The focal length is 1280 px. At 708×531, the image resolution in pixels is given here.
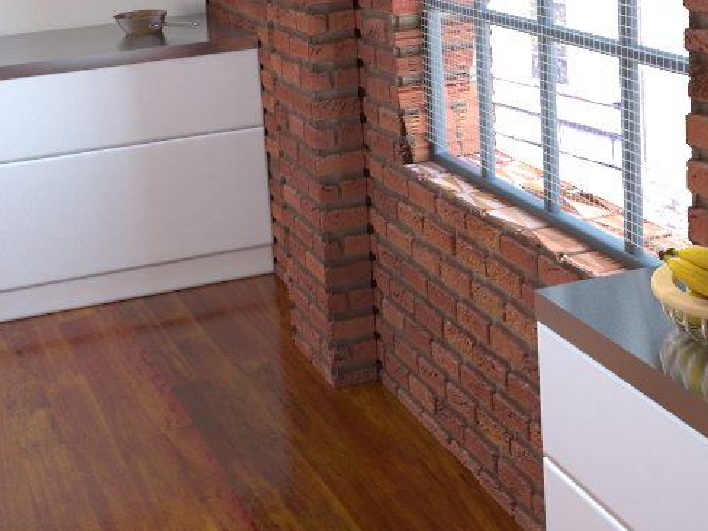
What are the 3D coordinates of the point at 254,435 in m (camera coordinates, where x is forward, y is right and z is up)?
(3.45, -0.26, -0.44)

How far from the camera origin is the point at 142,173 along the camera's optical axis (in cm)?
433

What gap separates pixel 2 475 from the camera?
3336 millimetres

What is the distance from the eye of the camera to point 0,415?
366cm

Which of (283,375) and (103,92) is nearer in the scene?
(283,375)

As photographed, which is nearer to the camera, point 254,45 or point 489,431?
point 489,431

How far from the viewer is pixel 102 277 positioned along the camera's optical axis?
14.5 ft

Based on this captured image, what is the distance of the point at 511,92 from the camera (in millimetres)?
8583

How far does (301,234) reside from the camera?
3.74m

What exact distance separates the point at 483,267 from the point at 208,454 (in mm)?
935

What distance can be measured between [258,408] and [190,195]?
1067 mm

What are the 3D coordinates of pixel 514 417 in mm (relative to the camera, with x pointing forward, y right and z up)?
(2900, 350, -325)

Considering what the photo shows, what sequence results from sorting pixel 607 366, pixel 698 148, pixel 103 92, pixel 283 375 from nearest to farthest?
1. pixel 607 366
2. pixel 698 148
3. pixel 283 375
4. pixel 103 92

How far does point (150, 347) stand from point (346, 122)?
1.06 m

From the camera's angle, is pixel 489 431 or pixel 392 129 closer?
pixel 489 431

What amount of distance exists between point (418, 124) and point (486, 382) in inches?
26.2

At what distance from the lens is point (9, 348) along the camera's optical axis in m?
4.12

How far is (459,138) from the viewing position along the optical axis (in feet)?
9.95

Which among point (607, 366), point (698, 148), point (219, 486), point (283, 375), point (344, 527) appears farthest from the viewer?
point (283, 375)

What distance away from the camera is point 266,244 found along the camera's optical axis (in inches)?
180

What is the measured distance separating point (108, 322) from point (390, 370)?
1125 mm

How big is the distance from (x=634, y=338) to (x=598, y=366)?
0.08m

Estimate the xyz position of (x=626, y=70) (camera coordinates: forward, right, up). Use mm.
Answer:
(2330, 500, 356)
